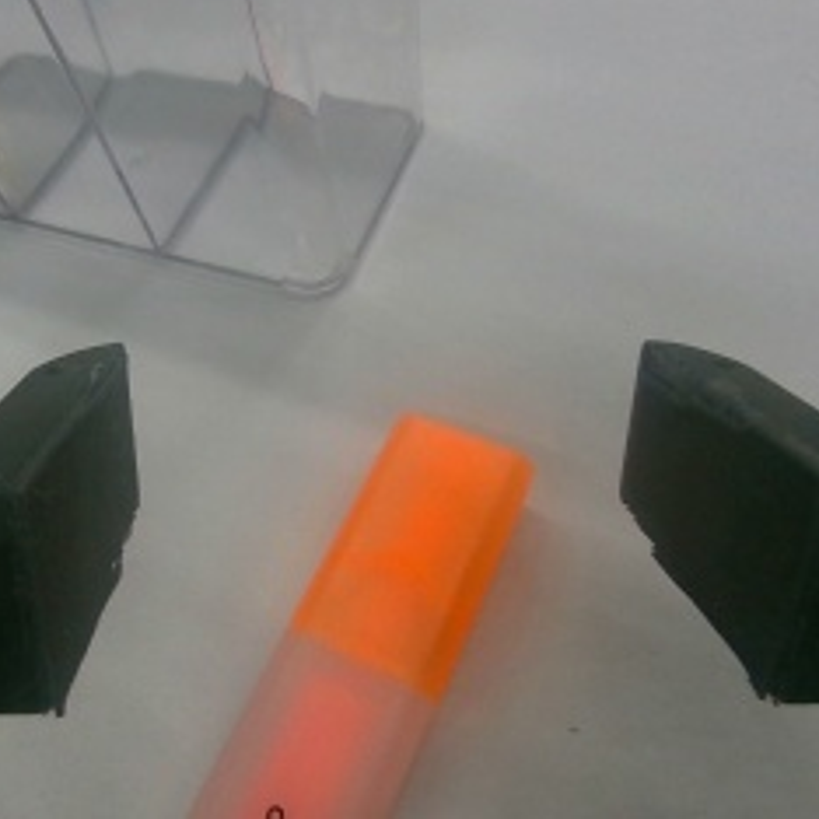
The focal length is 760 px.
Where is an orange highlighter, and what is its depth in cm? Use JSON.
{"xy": [316, 757], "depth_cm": 10.2}
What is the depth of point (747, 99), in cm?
17.4
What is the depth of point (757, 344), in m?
0.141
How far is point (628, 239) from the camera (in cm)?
15.7
